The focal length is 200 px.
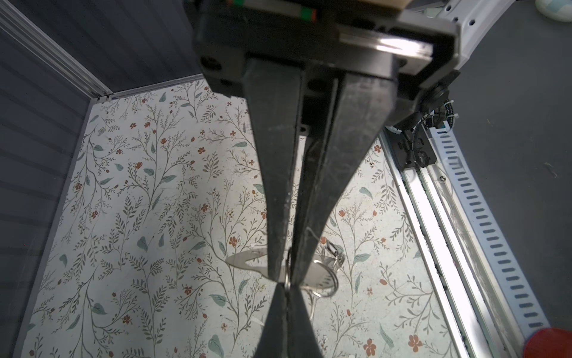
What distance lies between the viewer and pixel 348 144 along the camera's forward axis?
7.2 centimetres

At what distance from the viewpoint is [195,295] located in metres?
0.348

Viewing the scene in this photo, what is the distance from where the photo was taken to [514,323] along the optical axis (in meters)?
0.281

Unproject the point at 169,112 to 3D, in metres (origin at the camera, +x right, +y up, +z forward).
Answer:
(-0.296, 0.158, 0.510)

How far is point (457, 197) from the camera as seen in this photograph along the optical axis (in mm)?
350

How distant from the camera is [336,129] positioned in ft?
0.232

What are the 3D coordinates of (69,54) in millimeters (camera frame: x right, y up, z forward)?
(-559, 301, 518)

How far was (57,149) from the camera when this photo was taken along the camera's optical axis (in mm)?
493

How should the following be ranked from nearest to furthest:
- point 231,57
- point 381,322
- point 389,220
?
point 231,57 < point 381,322 < point 389,220

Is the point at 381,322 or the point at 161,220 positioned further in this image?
the point at 161,220

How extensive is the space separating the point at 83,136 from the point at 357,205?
0.691m

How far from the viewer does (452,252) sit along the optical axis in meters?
0.328

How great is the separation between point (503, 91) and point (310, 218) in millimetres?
579

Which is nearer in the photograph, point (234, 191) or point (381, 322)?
point (381, 322)

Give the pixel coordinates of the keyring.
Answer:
(323,279)

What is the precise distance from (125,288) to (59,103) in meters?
0.486

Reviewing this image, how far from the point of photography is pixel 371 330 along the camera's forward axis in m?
0.299

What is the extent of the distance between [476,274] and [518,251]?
0.077 metres
